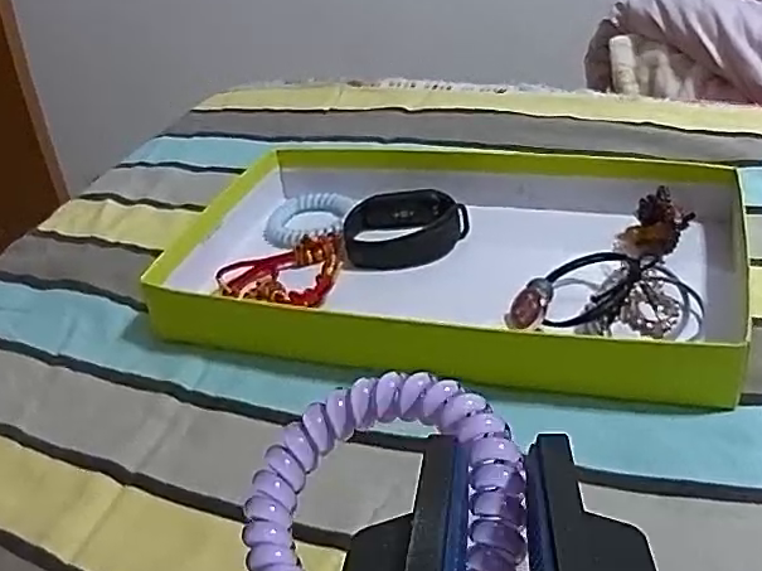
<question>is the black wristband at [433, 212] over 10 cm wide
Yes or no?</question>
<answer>no</answer>
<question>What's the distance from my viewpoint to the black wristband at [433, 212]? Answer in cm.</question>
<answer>42.9 cm</answer>
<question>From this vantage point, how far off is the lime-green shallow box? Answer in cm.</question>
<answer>43.5 cm</answer>
